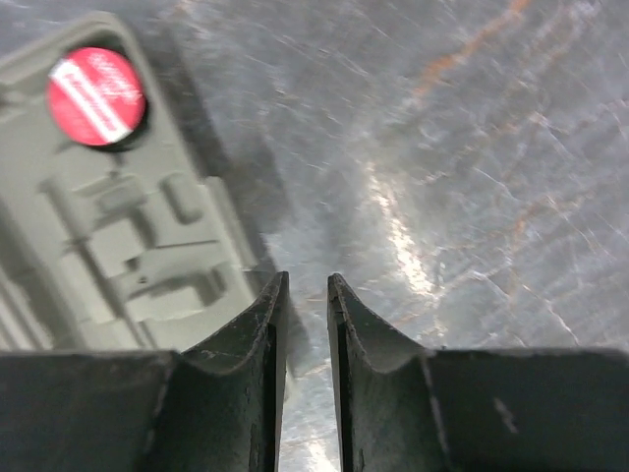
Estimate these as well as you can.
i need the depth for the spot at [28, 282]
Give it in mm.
199 mm
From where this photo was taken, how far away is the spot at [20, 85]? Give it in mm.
175 mm
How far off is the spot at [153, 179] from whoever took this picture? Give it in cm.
19.6 cm
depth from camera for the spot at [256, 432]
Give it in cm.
6.3 cm
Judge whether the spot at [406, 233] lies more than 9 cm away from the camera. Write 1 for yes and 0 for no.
1
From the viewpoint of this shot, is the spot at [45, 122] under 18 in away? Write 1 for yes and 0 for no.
1
